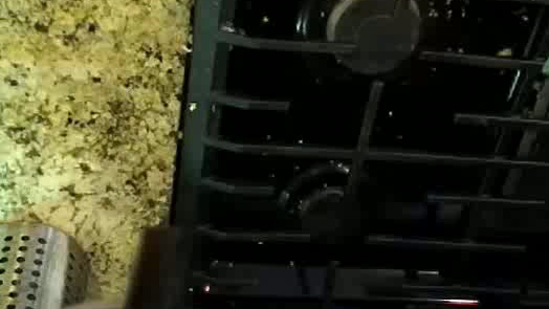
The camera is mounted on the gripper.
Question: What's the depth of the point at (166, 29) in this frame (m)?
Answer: Depth: 0.645m.

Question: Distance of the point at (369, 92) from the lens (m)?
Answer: The camera is 0.692m from the point at (369, 92).

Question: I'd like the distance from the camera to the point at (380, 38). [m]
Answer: About 0.673m from the camera.

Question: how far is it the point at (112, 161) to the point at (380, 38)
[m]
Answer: I get 0.268m.

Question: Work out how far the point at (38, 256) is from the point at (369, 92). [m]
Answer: Roughly 0.338m in a straight line.

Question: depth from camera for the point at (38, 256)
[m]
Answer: It's roughly 0.702m from the lens.

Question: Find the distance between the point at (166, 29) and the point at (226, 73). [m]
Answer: I'd say 0.063m.

